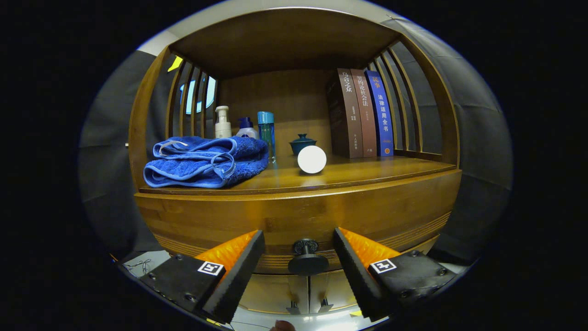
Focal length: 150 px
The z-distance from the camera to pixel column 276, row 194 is 14.4 centimeters.
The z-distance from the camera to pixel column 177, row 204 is 13.3 centimeters.
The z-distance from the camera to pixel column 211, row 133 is 41.0 centimeters.
